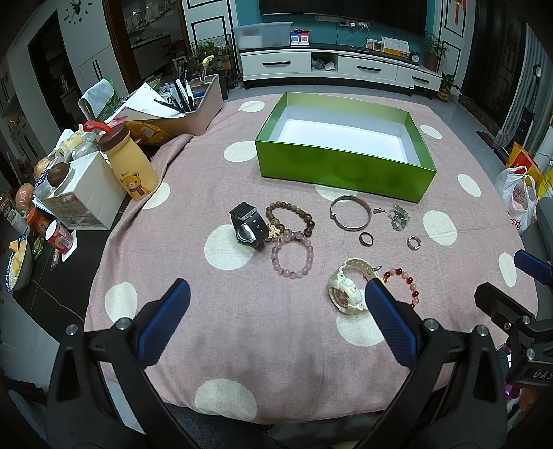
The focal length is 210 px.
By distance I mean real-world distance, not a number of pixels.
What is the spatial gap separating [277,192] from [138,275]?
0.249 m

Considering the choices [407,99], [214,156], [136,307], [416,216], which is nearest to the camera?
[136,307]

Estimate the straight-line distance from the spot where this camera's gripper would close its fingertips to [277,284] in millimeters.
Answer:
122

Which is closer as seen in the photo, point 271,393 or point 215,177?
point 271,393

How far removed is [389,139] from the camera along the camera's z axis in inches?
15.70

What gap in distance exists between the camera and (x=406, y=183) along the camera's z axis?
27.3 cm

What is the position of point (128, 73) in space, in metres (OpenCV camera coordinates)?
(-1.702, -1.673, 1.537)

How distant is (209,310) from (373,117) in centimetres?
46.6

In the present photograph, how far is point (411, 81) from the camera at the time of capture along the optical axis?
1441 mm

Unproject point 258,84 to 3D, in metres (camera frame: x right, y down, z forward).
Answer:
(-0.167, -1.213, 1.644)

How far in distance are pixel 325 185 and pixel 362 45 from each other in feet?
6.974

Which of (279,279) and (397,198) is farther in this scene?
(397,198)

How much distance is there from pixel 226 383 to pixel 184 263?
16.5 centimetres

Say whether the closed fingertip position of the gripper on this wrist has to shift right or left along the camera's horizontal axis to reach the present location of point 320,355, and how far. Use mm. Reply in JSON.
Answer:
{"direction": "right", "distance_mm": 47}

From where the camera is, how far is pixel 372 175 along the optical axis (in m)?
0.284

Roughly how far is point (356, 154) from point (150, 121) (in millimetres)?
408

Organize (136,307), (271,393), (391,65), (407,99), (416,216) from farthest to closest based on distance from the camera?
(407,99), (391,65), (416,216), (136,307), (271,393)

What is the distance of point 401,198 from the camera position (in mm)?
301

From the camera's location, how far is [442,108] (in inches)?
59.23

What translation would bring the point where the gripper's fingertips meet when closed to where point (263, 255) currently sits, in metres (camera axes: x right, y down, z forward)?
(-0.016, 0.011, 0.137)

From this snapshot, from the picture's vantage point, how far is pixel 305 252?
0.873ft

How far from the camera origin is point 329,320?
0.702 feet

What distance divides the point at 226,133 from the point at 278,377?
1.502 ft

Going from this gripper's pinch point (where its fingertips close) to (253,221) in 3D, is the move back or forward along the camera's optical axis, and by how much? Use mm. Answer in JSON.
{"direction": "forward", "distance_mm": 97}

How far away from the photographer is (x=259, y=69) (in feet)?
4.895

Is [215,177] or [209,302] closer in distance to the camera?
[209,302]

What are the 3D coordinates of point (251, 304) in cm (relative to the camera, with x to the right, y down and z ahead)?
(-2.9, 9.9, 23.1)
